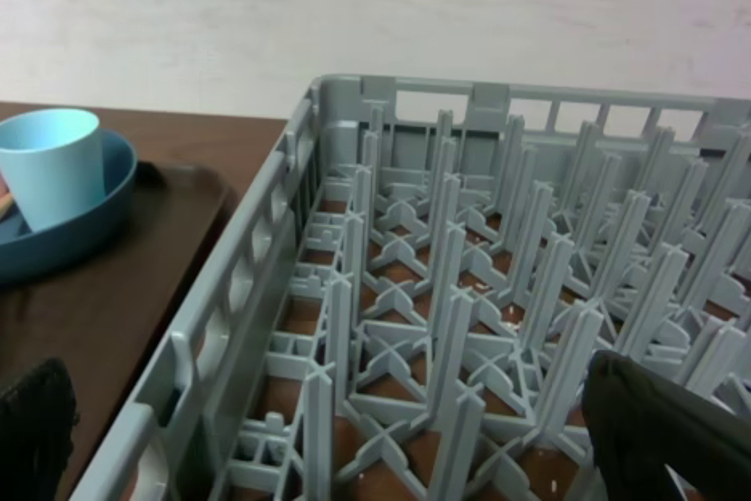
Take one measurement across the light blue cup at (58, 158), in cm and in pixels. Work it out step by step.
Actual size ≈ 7.0 cm
Endpoints: (8, 184), (100, 138)
Size in pixels = √((100 − 8)² + (184 − 138)²) = 103 px
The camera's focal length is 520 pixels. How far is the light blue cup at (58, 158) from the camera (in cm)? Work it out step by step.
Distance from the camera = focal length × actual size ÷ size in pixels = 520 × 7.0 ÷ 103 = 35.3 cm
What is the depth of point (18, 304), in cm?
34.6
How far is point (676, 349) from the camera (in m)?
0.290
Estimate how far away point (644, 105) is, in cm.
41.6
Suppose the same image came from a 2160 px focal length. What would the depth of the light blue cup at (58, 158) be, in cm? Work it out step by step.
Distance from the camera = focal length × actual size ÷ size in pixels = 2160 × 7.0 ÷ 103 = 146.8 cm
